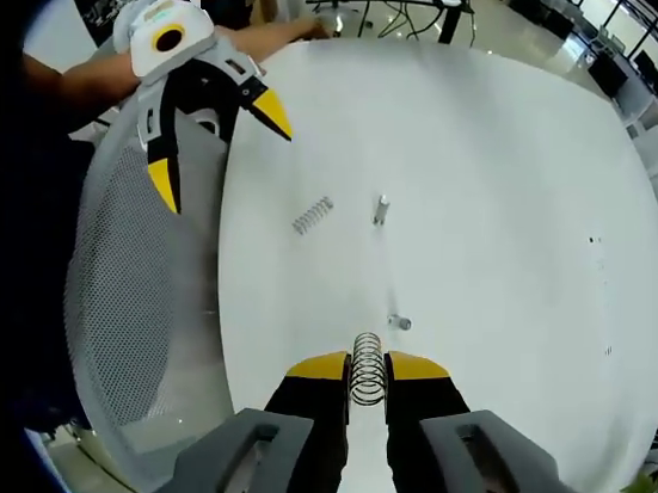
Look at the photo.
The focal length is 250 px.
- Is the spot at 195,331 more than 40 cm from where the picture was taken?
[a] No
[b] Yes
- a
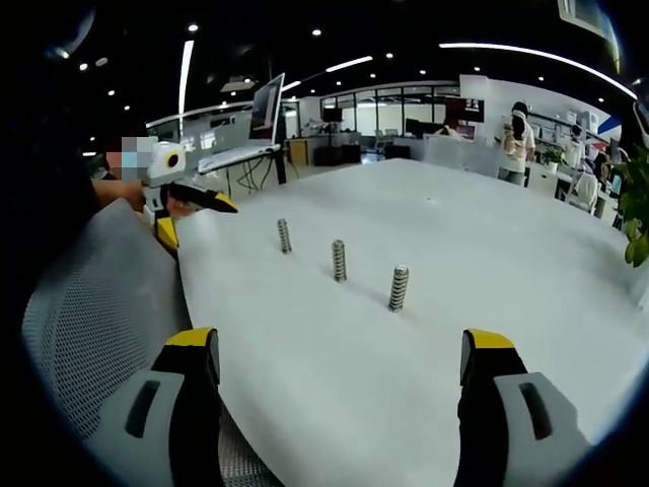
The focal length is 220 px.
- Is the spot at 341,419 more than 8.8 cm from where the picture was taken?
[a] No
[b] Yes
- b
